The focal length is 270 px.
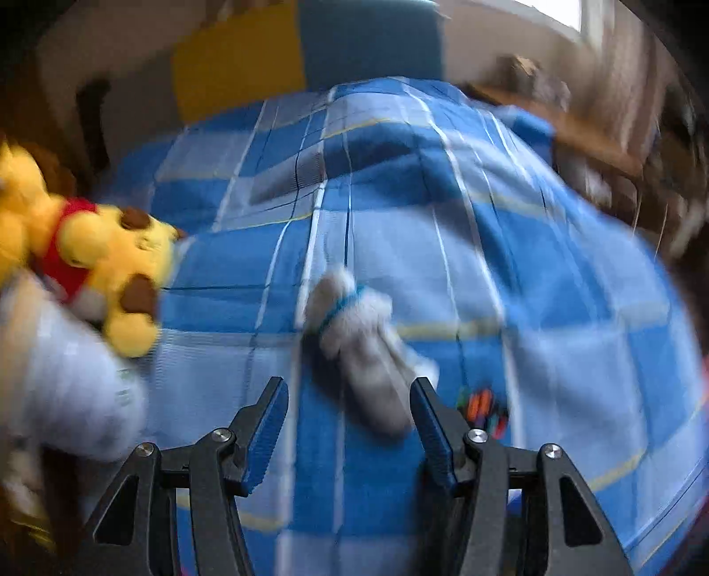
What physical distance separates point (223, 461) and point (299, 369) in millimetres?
137

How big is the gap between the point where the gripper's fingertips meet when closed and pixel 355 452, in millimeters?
72

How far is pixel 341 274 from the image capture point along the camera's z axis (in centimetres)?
18.4

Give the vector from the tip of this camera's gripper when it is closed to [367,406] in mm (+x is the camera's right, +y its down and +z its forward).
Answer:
(11, 28, 43)

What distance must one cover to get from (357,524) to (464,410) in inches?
4.15

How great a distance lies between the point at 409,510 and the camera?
0.142m

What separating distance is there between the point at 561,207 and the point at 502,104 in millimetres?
556

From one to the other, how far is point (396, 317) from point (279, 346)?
3.84 inches

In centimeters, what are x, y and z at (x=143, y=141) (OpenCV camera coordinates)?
(-64.1, -52.7, 54.7)

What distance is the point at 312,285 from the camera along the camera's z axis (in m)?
0.239

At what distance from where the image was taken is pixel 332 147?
0.333 metres

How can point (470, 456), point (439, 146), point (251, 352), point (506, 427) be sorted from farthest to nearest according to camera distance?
1. point (439, 146)
2. point (251, 352)
3. point (506, 427)
4. point (470, 456)

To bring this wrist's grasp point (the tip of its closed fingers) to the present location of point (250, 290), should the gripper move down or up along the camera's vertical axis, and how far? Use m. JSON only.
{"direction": "up", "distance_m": 0.055}

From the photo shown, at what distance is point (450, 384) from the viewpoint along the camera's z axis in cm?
18.5

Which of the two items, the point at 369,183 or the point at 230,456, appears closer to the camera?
the point at 230,456

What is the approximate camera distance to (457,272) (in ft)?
0.772

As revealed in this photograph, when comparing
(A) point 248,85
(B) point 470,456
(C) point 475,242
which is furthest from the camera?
(A) point 248,85

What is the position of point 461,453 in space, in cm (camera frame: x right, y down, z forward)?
(3.1, 3.9, 6.2)

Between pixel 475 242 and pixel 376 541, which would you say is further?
pixel 475 242

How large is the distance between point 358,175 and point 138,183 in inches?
17.66

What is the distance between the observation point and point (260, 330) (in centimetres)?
22.3

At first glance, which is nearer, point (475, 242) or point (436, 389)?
point (436, 389)

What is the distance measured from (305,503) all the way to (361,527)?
4.2 cm

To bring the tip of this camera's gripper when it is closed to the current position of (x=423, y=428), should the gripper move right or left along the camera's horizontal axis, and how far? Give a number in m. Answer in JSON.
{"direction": "right", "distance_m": 0.025}

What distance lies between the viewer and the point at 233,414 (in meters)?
0.186

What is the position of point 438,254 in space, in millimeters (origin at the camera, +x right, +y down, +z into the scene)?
(86, -52, 247)

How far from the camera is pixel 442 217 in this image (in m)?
0.268
